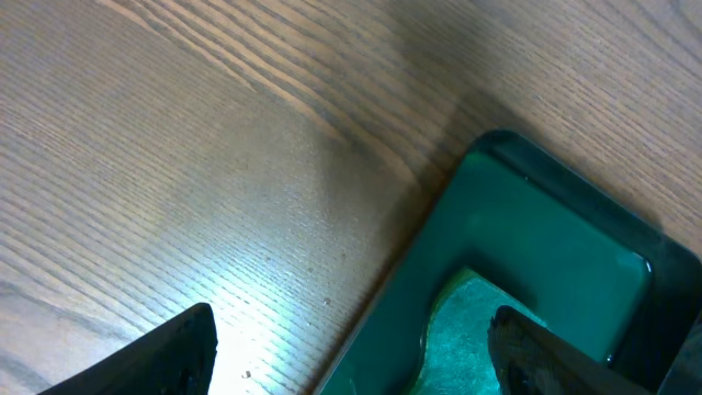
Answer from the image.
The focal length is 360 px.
Query: How far are the fingers' ends from the green tray located at 548,232?
Result: Approximately 220 mm
